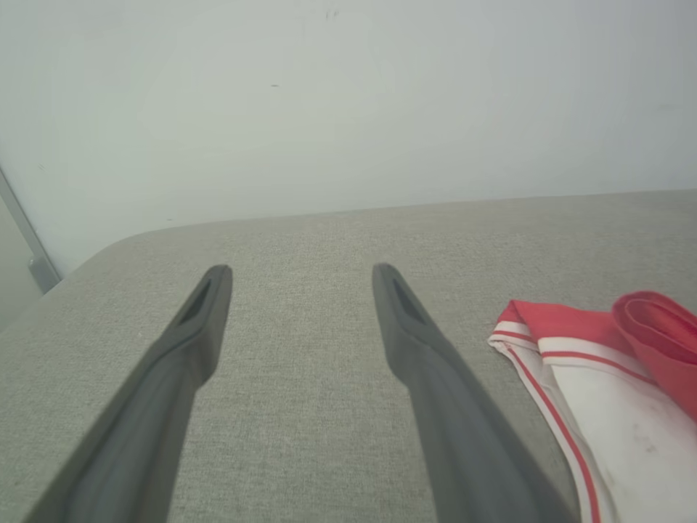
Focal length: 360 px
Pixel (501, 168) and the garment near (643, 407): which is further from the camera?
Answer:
Pixel (501, 168)
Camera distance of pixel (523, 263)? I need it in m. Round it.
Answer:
0.34 meters
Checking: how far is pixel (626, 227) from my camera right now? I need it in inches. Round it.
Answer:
15 inches
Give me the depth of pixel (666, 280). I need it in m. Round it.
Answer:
0.30 meters
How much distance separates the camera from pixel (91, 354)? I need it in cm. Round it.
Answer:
28 centimeters
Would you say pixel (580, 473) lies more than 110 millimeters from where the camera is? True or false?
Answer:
True
